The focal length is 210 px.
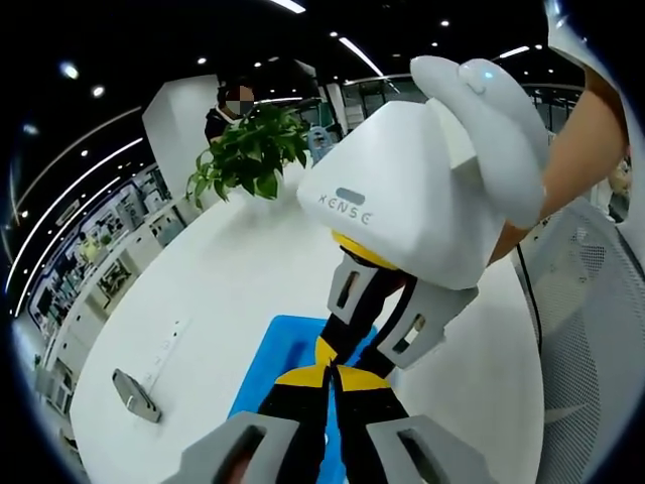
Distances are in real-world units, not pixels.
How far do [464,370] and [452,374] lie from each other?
1.5 centimetres

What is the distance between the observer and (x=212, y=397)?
0.714ft

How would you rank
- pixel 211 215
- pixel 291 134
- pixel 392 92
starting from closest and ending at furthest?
pixel 291 134 < pixel 211 215 < pixel 392 92

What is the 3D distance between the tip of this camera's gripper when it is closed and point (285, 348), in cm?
15.5

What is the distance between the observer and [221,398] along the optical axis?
21.6cm

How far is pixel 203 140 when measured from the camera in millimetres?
2079

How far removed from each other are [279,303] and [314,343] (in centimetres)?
10.7

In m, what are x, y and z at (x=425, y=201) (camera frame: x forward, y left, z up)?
(0.046, -0.022, 0.014)

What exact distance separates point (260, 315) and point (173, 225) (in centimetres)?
350.1

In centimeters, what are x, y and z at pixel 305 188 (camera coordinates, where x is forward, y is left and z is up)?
(6.4, 0.9, 2.3)

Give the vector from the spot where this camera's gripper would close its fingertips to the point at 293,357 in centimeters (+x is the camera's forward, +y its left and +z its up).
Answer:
(13.3, 5.4, -6.5)

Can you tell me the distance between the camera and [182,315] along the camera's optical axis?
36.8cm

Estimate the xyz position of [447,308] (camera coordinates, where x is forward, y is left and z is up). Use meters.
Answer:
(0.096, -0.058, -0.024)

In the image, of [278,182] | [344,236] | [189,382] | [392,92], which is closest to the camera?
[344,236]

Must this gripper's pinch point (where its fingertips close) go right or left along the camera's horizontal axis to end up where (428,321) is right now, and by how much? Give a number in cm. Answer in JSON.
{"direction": "right", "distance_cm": 4.8}

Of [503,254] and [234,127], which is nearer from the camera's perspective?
[503,254]

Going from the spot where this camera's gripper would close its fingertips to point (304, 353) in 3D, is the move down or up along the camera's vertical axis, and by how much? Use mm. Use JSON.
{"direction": "down", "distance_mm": 61}

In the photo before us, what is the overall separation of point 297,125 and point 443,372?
670mm

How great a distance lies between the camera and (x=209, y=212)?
0.903 meters

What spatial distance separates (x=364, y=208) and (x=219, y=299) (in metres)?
0.414

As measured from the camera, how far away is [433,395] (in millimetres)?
173

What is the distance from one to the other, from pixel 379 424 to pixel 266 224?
1.943ft

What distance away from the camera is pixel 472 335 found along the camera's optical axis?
209mm

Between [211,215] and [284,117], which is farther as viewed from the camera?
[211,215]

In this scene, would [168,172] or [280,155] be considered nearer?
[280,155]

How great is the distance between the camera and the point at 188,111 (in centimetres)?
172.5

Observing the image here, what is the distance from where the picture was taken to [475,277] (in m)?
0.063
